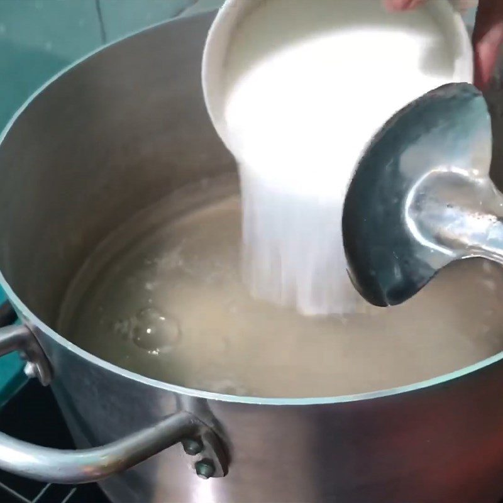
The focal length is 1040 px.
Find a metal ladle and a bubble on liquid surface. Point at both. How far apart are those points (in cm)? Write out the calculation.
Metal ladle: pixel (424, 197), depth ~ 52.7 cm
Bubble on liquid surface: pixel (155, 331), depth ~ 66.0 cm
Offset across the image ~ 16.7 cm
Depth offset = 66.0 - 52.7 = 13.3 cm
Total distance = sqrt(offset across the image**2 + depth offset**2) = sqrt(16.7**2 + 13.3**2) = 21.3 cm
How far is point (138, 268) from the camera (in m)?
0.71
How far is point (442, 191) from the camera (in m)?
0.53
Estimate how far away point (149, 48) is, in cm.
66.1
